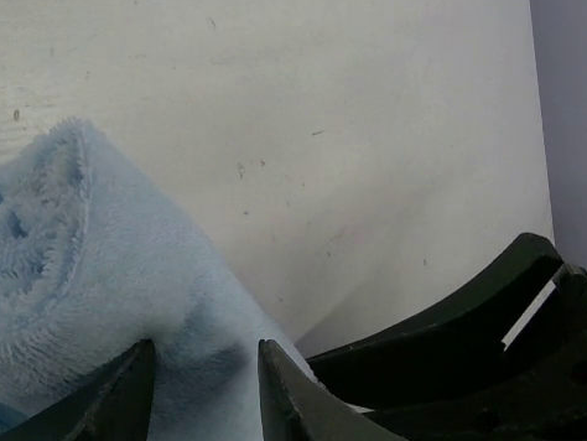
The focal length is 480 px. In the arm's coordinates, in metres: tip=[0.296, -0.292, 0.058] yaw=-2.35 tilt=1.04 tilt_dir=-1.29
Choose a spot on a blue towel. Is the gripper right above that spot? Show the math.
Blue towel: pixel (61, 263)
Spot straight below the gripper: (199, 346)
Error right in the image ≈ -0.042 m
Error up in the image ≈ 0.025 m
Image right, in the arm's axes = (cos(yaw), sin(yaw)) = (cos(-2.35), sin(-2.35)) = (-0.703, -0.711)
Image up, in the arm's axes = (-sin(yaw), cos(yaw)) = (0.711, -0.703)
Move = error right × image right + error up × image up = -0.042 × (-0.703, -0.711) + 0.025 × (0.711, -0.703) = (0.047, 0.012) m
Goal = tip + move = (0.296, -0.292) + (0.047, 0.012) = (0.343, -0.280) m
Distance to move = √(0.047² + 0.012²) = 0.049 m
Lined up (within 0.02 m)? 0.049 ≥ 0.02, so no
